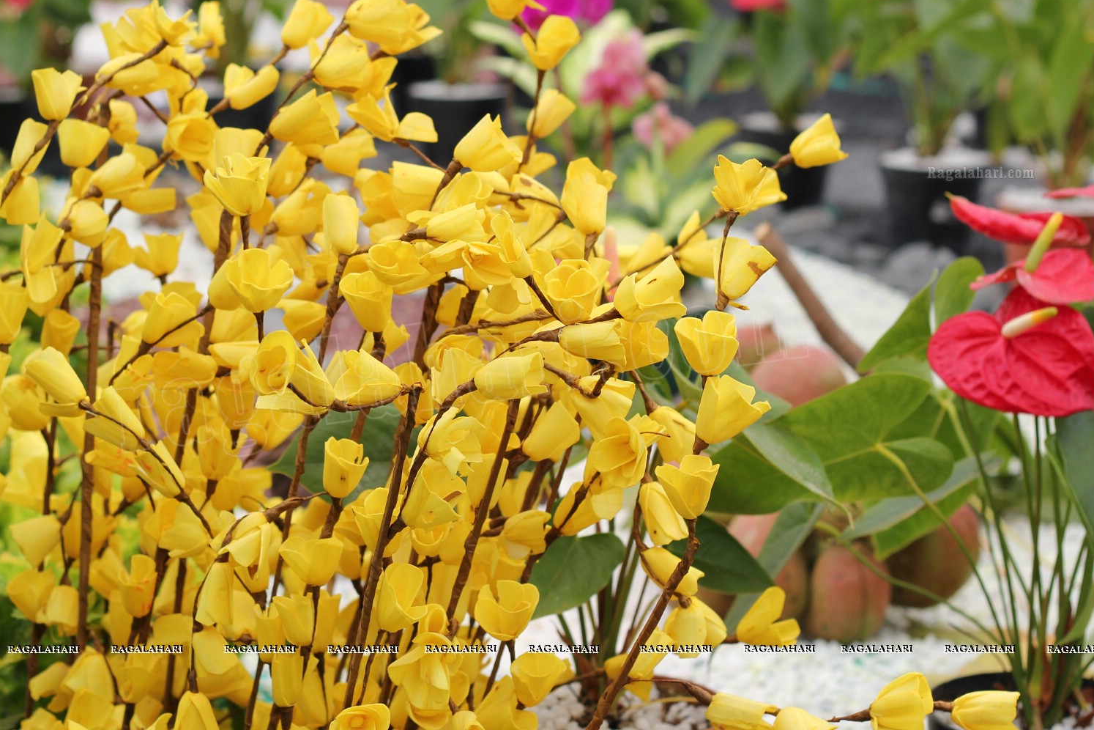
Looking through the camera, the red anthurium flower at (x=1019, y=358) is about 40.4 in away.
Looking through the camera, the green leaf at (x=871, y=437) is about 42.0 in away.
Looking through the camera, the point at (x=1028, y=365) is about 40.4 in away.
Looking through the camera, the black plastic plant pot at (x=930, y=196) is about 93.0 in away.
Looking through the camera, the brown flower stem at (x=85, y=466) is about 38.1 in away.
